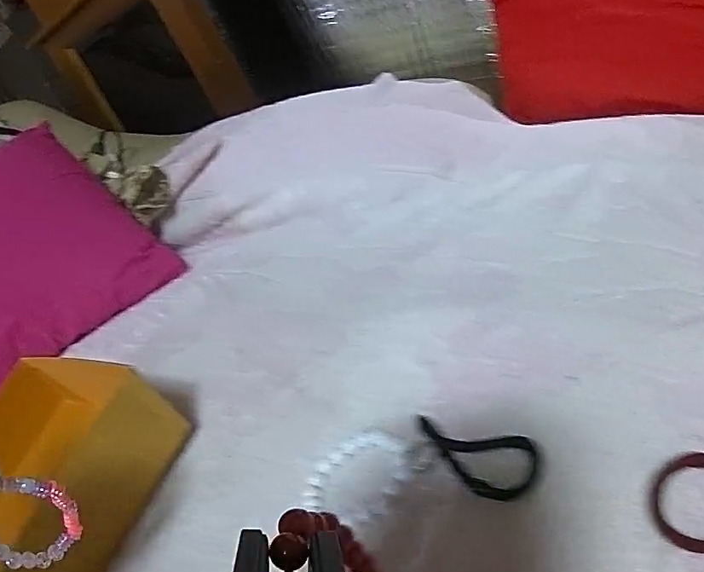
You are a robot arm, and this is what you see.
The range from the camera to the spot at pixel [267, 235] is 0.591 m.
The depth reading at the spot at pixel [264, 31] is 0.989 m.
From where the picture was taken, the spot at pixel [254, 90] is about 0.968 m away.
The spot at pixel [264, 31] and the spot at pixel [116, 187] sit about 0.511 m from each other.
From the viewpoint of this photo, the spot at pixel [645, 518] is 0.182 m away.
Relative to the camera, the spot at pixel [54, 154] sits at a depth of 0.657 m.
